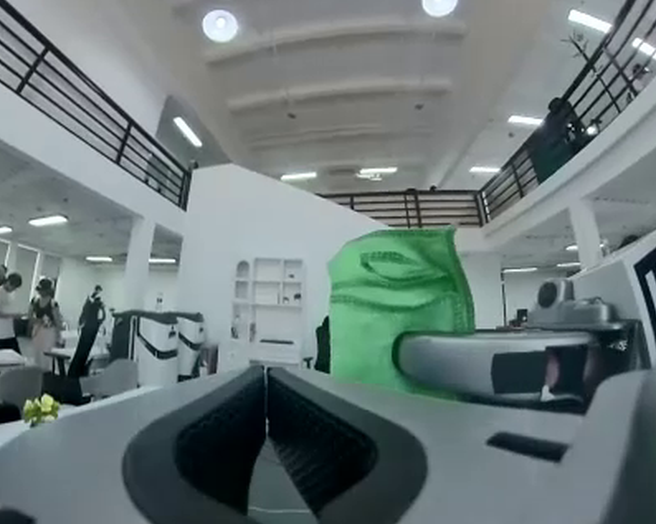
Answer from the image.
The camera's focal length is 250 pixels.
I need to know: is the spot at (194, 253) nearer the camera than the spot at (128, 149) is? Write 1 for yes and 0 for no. 0
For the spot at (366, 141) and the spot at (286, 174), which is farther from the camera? The spot at (286, 174)
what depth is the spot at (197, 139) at 5.44 m
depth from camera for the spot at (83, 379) 0.99 m
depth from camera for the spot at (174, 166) 3.81 m
